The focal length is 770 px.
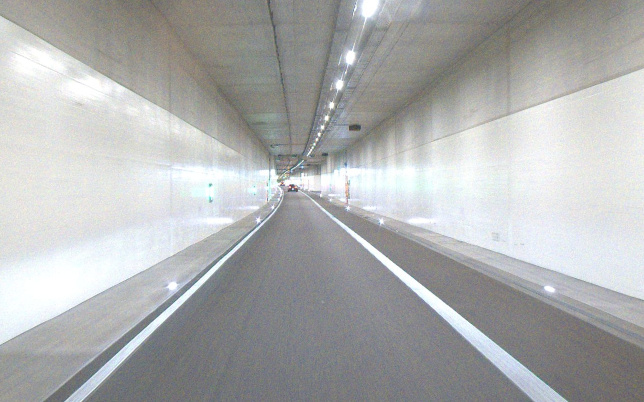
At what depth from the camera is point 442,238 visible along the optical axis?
24.1 metres

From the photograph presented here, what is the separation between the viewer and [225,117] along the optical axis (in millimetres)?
29771

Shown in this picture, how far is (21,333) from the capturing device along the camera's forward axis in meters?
7.71

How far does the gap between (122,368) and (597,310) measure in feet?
20.4

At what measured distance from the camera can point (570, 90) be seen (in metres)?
13.4

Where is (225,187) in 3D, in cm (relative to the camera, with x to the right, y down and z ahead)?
(-364, -47, 2899)

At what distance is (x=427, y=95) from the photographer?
27936 millimetres

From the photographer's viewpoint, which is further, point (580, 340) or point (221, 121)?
point (221, 121)

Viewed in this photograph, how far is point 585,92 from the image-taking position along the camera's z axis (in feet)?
41.5

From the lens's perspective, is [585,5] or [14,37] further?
[585,5]

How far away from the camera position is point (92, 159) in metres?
10.5

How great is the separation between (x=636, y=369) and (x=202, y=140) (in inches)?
659

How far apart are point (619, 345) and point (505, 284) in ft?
16.6

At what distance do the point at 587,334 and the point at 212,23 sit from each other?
10.8 m

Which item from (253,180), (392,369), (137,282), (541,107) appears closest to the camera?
(392,369)

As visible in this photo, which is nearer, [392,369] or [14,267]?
[392,369]

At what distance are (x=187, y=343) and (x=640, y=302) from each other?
639cm

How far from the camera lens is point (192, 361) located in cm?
688

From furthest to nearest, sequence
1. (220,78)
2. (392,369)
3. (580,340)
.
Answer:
(220,78) > (580,340) > (392,369)

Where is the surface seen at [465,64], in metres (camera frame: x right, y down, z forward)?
(4.01, -3.62, 21.48)

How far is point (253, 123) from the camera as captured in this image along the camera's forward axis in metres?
41.9

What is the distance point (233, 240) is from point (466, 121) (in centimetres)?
748

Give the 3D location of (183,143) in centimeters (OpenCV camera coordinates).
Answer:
(-335, -133, 1861)
